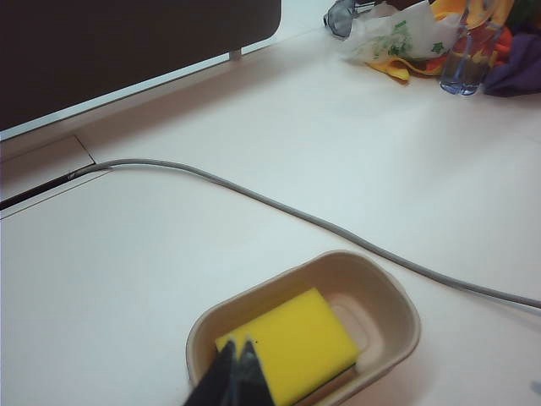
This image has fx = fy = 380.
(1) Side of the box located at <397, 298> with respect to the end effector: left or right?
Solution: Right, as far as I can tell.
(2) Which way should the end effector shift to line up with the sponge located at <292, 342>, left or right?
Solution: I'm going with right.
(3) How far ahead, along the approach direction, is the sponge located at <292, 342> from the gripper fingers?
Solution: Close to 81 mm.
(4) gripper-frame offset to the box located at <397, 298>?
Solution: Measured from the fingertips in the tool frame, the box located at <397, 298> lies 122 mm right, 54 mm down and 116 mm forward.
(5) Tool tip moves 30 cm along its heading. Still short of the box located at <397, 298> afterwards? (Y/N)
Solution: N
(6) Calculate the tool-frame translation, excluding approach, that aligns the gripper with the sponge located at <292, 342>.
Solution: It's 29 mm right and 76 mm down in the gripper's frame.
